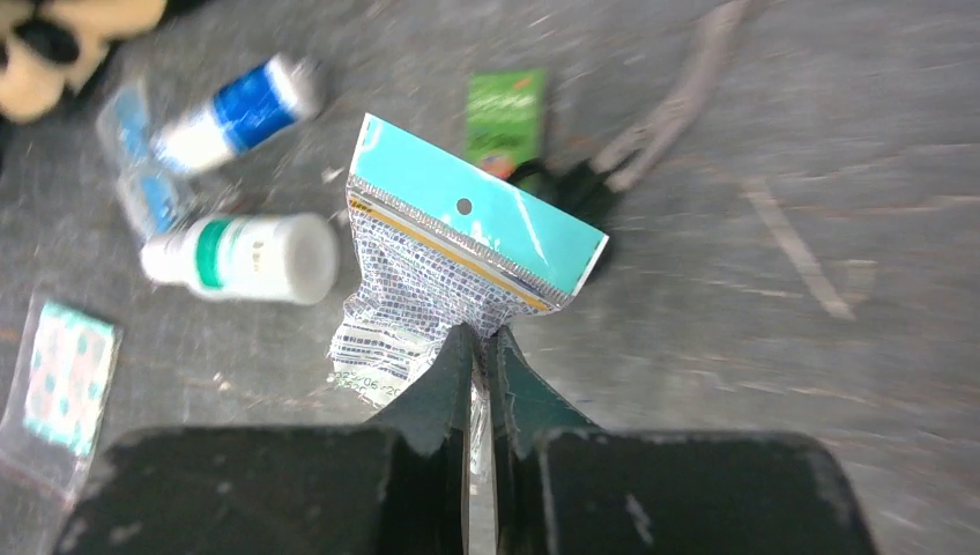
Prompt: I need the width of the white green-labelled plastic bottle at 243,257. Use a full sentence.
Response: Side to side, the width of the white green-labelled plastic bottle at 243,257 is about 0.041 metres.

